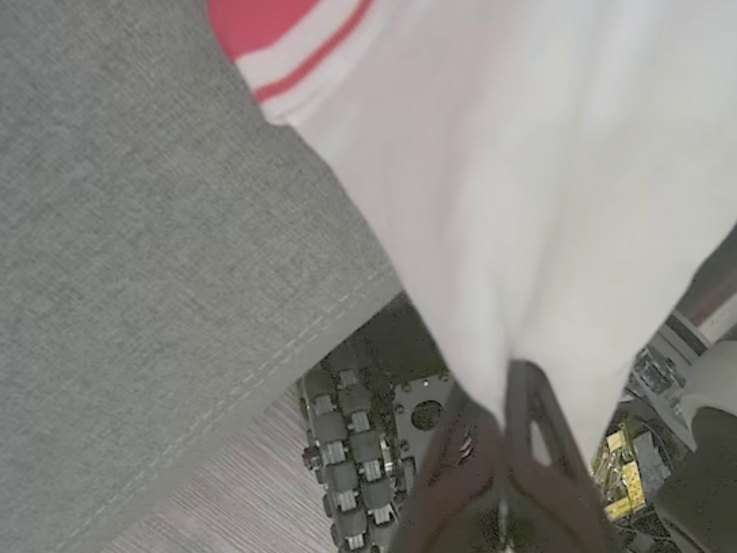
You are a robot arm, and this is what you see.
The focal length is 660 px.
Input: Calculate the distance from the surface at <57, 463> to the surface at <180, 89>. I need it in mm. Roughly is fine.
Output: Looks like 125 millimetres.
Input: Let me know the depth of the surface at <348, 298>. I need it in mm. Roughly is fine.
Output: Maybe 240 millimetres.
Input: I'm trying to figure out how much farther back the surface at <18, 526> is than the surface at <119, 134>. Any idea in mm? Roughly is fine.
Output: Around 36 millimetres deeper.
